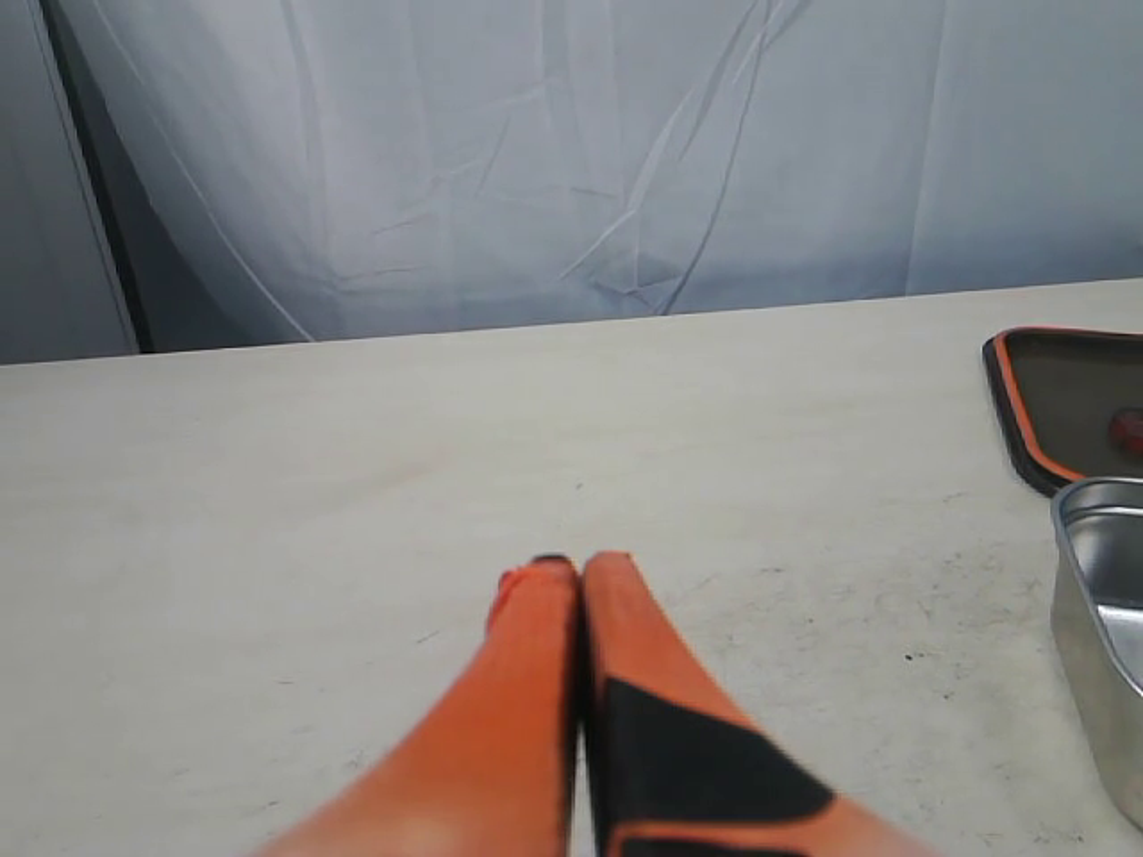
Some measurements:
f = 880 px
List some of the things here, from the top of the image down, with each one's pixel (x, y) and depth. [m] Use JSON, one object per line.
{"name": "black tray", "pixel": [1058, 393], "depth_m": 0.562}
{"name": "red object", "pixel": [1126, 427], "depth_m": 0.509}
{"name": "silver metal container", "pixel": [1097, 607], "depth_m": 0.316}

